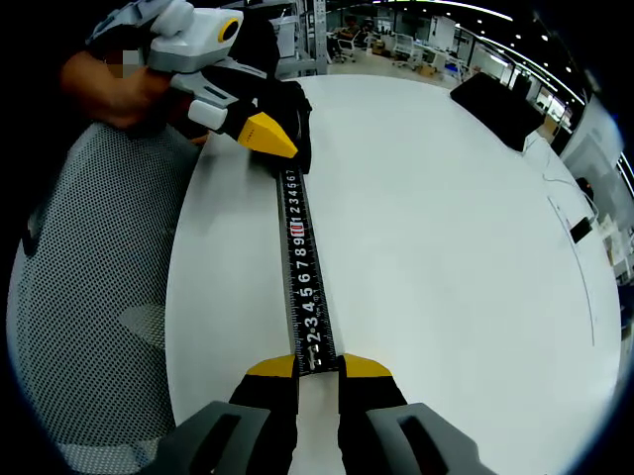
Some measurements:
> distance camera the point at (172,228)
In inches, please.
8.2in from the camera.
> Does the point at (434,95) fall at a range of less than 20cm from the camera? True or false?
false
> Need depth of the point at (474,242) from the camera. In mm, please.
Maybe 157mm.
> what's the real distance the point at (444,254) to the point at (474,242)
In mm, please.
Roughly 41mm.
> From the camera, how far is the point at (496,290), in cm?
It's roughly 13.6cm from the lens.
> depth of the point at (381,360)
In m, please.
Looks like 0.123m.
